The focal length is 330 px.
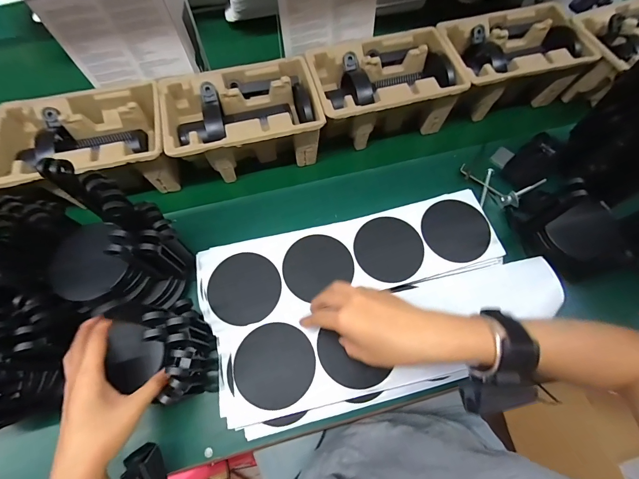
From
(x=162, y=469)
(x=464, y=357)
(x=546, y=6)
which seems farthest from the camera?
(x=546, y=6)

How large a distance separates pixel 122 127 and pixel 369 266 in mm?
427

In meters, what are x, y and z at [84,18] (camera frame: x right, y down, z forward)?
(-0.292, -0.274, 0.405)

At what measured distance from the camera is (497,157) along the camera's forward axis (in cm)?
54.1

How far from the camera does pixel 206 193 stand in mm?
547

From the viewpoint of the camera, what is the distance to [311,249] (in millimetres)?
456

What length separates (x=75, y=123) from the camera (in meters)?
0.476

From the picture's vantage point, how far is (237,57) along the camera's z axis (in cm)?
72.6

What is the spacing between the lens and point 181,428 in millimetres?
418

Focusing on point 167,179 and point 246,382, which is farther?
point 167,179

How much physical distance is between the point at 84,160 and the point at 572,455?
0.921 metres

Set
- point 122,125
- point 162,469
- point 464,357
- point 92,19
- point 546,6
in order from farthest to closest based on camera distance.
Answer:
point 546,6
point 122,125
point 92,19
point 162,469
point 464,357

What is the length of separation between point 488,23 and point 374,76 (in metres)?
0.216

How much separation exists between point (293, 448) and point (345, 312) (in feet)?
1.149

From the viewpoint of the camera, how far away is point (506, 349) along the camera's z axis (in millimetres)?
296

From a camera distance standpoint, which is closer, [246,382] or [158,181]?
[246,382]

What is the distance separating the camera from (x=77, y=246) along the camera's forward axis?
435 millimetres

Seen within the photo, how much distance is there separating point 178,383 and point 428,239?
34.7cm

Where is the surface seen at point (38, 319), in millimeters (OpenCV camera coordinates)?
(-291, 83, 338)

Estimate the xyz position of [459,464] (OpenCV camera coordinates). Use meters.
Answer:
(0.119, 0.190, 0.277)

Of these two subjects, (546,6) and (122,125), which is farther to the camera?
(546,6)

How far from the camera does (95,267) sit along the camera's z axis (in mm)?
452

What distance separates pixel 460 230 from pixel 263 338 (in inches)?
11.93
